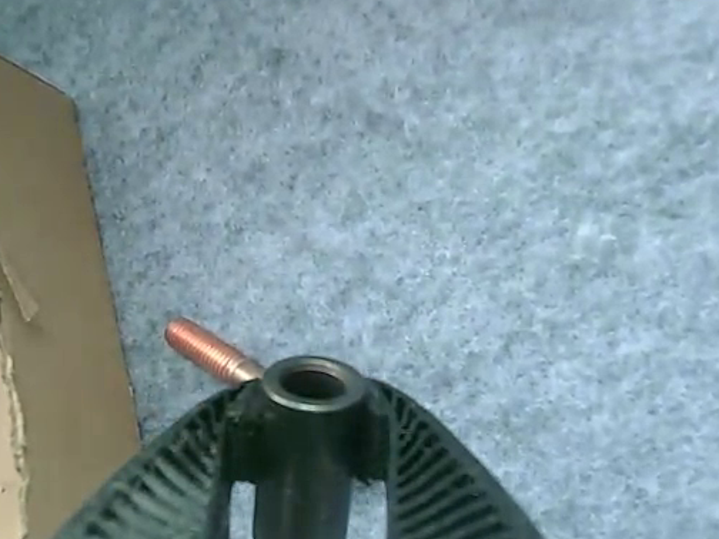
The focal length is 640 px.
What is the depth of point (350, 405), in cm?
11.0
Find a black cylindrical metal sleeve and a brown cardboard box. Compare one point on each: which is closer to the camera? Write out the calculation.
Black cylindrical metal sleeve: pixel (318, 385), depth ≈ 12.1 cm
Brown cardboard box: pixel (0, 147), depth ≈ 18.7 cm
Compare the depths: 12.1 < 18.7
Closer to the camera: black cylindrical metal sleeve
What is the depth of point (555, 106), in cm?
16.7
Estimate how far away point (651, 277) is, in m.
0.152
